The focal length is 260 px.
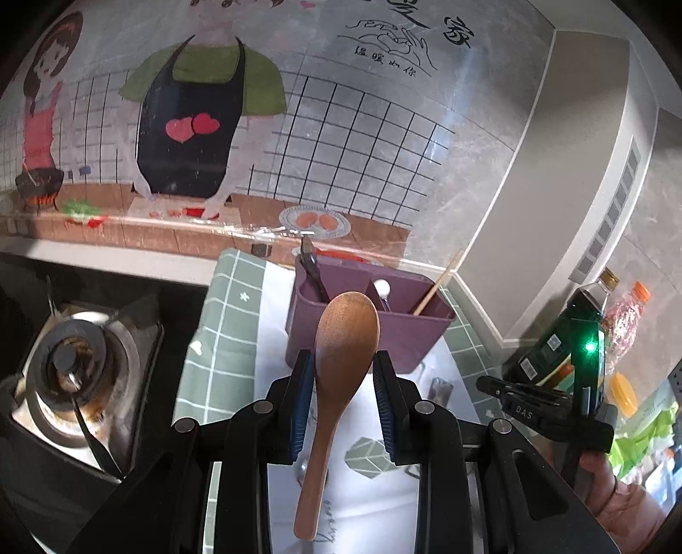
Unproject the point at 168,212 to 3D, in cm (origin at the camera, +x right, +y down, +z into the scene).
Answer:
(-28.3, -12.4, 34.7)

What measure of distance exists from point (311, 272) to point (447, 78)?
1.183ft

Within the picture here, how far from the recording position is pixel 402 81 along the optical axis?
0.930 feet

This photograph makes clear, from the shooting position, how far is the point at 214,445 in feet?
0.209

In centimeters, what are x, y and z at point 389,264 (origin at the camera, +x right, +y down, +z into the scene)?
(8.7, -4.2, 47.6)

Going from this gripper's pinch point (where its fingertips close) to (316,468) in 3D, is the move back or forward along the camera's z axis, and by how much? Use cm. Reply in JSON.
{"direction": "back", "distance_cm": 4.1}

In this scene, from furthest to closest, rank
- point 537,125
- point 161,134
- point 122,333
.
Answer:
point 537,125
point 161,134
point 122,333

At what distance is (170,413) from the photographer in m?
0.197

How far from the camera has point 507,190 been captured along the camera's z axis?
1.319ft

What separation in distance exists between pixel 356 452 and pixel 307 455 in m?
0.052

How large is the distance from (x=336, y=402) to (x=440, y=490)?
7.2 centimetres

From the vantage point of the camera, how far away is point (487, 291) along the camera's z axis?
44.3cm

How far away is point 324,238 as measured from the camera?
1.428 feet

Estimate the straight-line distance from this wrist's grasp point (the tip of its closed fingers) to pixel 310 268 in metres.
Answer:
0.163

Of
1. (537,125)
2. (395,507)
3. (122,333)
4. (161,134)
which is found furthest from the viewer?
(537,125)

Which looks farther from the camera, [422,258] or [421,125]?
[422,258]

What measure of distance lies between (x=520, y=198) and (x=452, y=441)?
474 mm

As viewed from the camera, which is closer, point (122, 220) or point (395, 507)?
point (395, 507)

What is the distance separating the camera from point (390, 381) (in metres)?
0.098

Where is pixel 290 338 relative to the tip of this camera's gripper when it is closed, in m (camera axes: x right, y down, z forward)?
(-0.057, 0.021, 0.150)

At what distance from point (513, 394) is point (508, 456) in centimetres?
19.3

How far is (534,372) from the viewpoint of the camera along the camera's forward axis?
331 millimetres

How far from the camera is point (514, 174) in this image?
0.382 m

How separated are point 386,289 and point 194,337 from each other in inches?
9.39

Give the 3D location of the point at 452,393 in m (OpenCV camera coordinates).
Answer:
(0.162, 0.154, 0.337)

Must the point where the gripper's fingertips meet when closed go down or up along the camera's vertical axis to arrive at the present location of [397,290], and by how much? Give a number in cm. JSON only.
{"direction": "up", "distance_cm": 3.1}

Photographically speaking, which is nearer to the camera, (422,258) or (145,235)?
(145,235)
